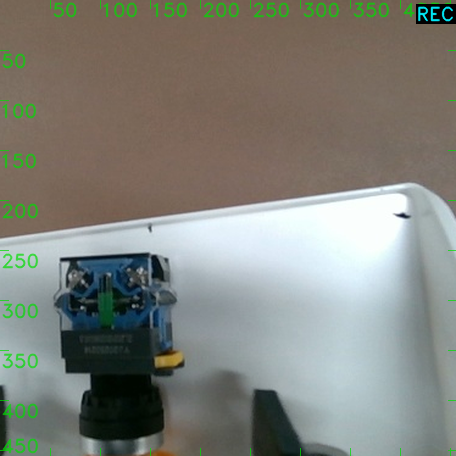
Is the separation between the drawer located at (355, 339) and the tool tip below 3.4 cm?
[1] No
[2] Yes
[1]
